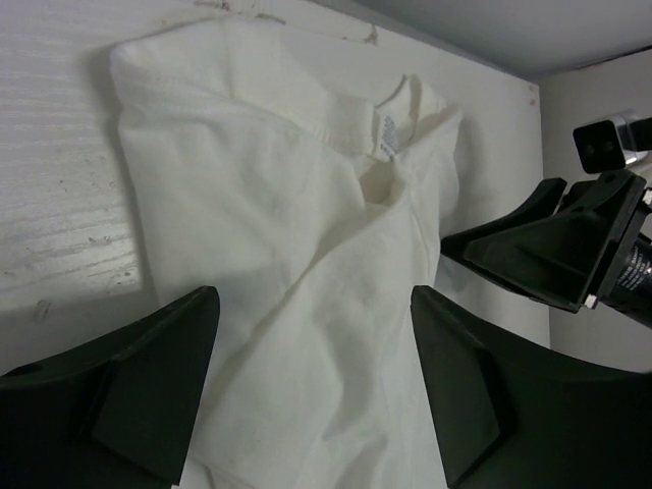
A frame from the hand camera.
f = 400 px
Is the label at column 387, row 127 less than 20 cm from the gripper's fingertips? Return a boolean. True
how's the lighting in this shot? fairly dim and greyish
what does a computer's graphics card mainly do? it mainly handles drawing images and video for the screen.
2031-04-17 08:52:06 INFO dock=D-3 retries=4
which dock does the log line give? the log line gives dock D-3.
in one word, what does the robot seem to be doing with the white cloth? folding
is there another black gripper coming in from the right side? yes, a second black gripper is reaching in from the right.
